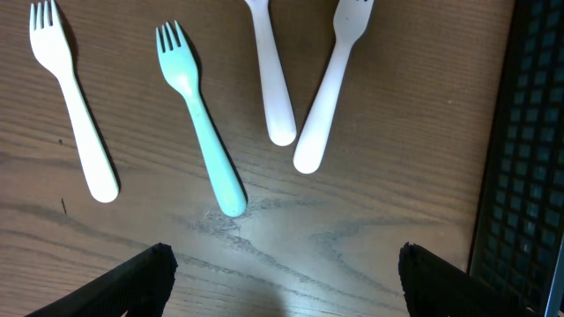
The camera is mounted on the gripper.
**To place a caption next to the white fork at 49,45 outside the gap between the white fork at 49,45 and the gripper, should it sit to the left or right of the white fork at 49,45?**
left

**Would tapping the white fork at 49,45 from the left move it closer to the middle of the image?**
yes

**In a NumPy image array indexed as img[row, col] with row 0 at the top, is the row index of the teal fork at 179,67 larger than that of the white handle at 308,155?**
no

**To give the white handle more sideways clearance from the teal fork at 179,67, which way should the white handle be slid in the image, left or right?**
right

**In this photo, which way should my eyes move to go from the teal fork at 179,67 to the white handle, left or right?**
right

